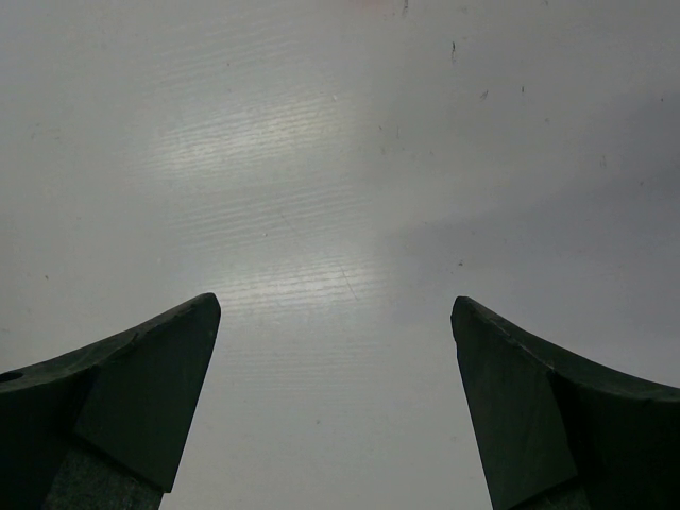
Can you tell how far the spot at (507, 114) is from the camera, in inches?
9.2 inches

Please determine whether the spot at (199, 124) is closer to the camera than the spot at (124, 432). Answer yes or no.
no

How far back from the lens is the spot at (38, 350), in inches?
14.0 inches

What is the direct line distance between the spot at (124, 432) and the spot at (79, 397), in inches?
0.8 inches

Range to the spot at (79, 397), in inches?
3.0 inches

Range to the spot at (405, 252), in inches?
10.5 inches

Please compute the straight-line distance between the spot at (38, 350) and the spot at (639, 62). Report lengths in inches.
18.8 inches

